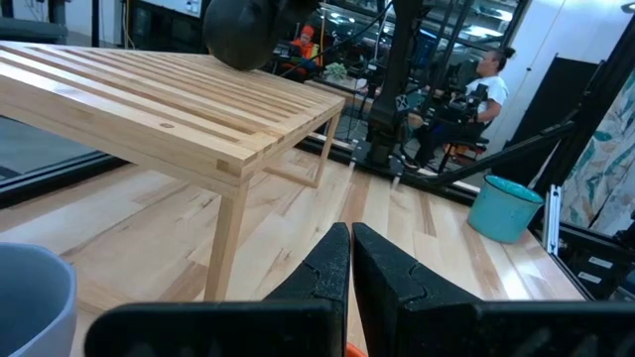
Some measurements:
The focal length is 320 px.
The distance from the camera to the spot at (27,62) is 26.2 cm.
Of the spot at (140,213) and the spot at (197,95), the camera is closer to the spot at (197,95).
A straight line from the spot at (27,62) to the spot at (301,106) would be 24.6 cm long.
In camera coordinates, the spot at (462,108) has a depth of 213.2 cm.
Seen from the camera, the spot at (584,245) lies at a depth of 69.7 cm.
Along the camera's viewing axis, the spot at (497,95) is 236.1 cm out.
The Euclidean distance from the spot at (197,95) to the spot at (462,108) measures 215.7 cm.
